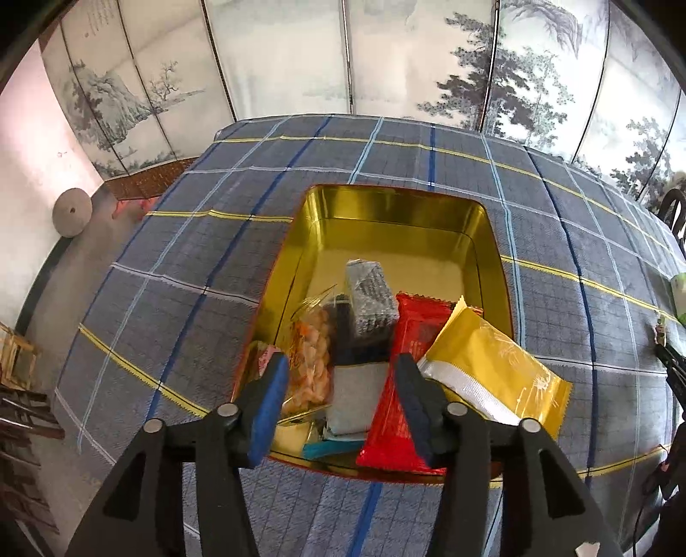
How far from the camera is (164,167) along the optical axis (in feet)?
3.800

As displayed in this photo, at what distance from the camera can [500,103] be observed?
61.7 centimetres

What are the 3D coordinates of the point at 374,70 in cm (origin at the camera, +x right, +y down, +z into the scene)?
(11.3, -76.7, 67.7)

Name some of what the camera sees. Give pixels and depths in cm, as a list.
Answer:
- tin (399, 202): 24.4 cm
- cloth (172, 279): 25.9 cm
- red wrapper (392, 424): 12.2 cm
- grey-black packet (371, 304): 15.7 cm
- white packet (354, 399): 14.4 cm
- yellow pouch (497, 373): 11.7 cm

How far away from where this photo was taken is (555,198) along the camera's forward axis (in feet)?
0.981

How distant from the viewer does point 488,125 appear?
2.314 ft

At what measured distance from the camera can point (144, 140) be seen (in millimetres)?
977

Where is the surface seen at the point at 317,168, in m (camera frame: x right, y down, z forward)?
(-0.035, -0.175, 0.346)

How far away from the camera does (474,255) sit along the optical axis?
0.797ft

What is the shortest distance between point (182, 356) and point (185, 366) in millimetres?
11

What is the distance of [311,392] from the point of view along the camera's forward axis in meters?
0.142

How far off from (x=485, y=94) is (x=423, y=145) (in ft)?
1.973

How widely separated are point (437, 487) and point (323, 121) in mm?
580

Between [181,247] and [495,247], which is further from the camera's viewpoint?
[181,247]

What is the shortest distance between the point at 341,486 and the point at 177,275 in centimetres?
26.9

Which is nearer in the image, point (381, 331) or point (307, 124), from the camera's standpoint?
point (381, 331)

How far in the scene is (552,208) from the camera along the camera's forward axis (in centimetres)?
28.5
